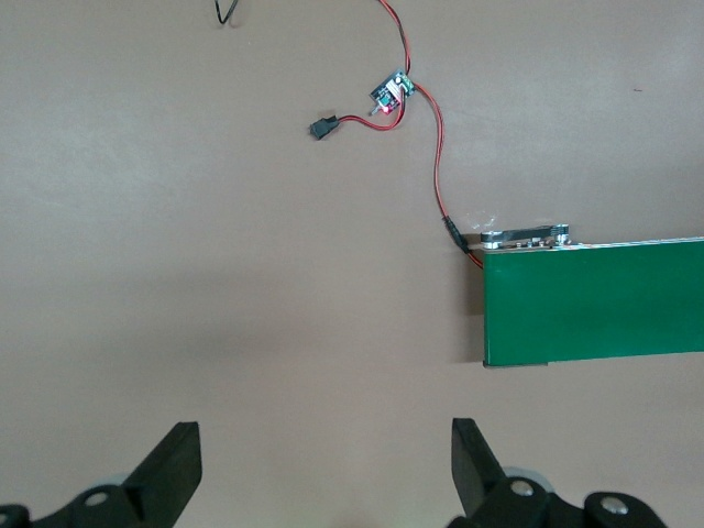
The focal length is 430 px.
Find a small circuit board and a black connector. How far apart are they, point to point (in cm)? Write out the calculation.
Small circuit board: pixel (397, 87), depth ~ 54.9 cm
Black connector: pixel (323, 125), depth ~ 55.5 cm
Gap across the image ~ 10.7 cm
Depth gap = 55.5 - 54.9 = 0.6 cm
Distance = sqrt(gap across the image**2 + depth gap**2) = sqrt(10.7**2 + 0.6**2) = 10.7 cm
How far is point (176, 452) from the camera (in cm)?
12.9
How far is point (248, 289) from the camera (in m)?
0.609
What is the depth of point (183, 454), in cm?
13.6
